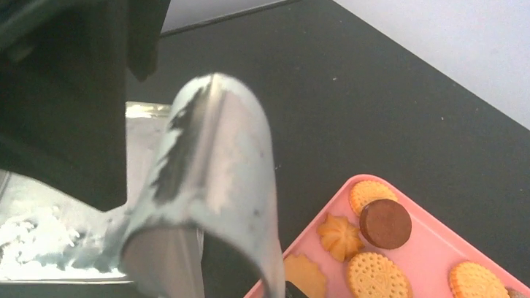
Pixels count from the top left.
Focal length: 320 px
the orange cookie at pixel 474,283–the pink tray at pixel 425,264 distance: 3.8 centimeters
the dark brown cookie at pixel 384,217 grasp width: 4.7 centimeters
